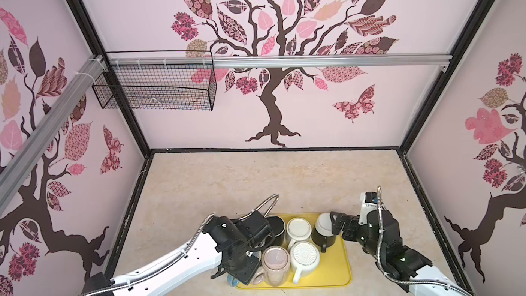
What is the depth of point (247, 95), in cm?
107.5
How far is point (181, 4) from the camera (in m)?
0.815
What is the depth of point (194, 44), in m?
0.915
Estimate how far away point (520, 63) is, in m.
0.719
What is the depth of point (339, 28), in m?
0.885
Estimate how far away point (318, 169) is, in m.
1.172
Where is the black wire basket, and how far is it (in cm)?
(128, 79), 96.6 cm
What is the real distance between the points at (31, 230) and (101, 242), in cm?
29.4
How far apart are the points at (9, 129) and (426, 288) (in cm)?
94.5
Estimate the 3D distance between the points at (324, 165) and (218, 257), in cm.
78.6
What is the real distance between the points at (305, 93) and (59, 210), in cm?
90.6
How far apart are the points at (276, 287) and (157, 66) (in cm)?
83.4
